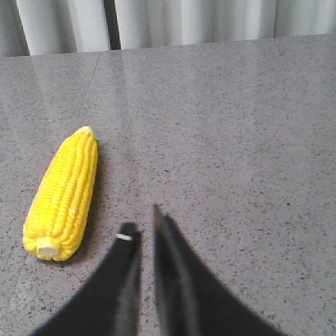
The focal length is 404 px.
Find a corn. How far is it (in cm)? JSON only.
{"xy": [63, 196], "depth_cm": 35.1}
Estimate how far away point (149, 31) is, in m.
0.76
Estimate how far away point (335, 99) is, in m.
0.53
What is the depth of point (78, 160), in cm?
39.6
